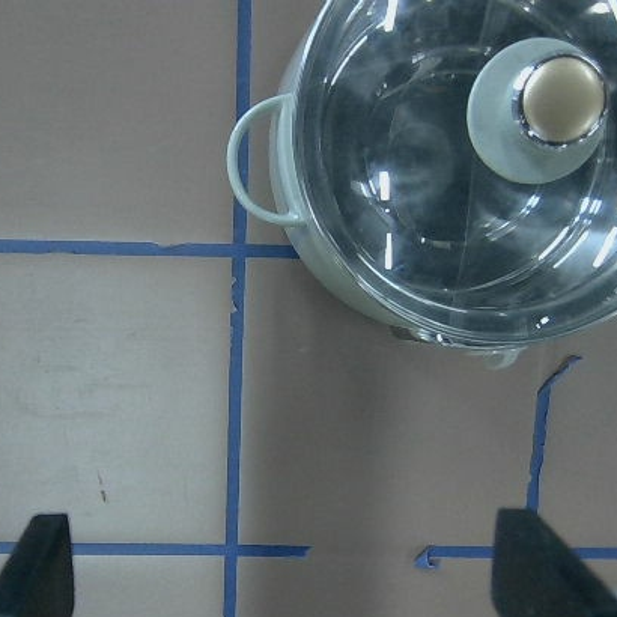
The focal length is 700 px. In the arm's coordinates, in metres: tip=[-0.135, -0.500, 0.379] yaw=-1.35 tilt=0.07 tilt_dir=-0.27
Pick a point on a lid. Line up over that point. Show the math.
Lid: pixel (497, 154)
Going straight down, the gripper lands at: (240, 338)
Gap right in the picture ≈ 0.124 m
Gap up in the picture ≈ 0.110 m
Picture right, in the arm's axes = (cos(yaw), sin(yaw)) = (cos(-1.35), sin(-1.35)) = (0.219, -0.976)
Picture up, in the arm's axes = (-sin(yaw), cos(yaw)) = (0.976, 0.219)
Move = gap right * picture right + gap up * picture up = 0.124 * (0.219, -0.976) + 0.110 * (0.976, 0.219) = (0.135, -0.097) m
New position = tip + move = (-0.135, -0.500) + (0.135, -0.097) = (0.000, -0.597) m
Distance to move = sqrt(0.135^2 + (-0.097)^2) = 0.166 m
Already lined up (within 0.02 m)? 0.166 >= 0.02, so no
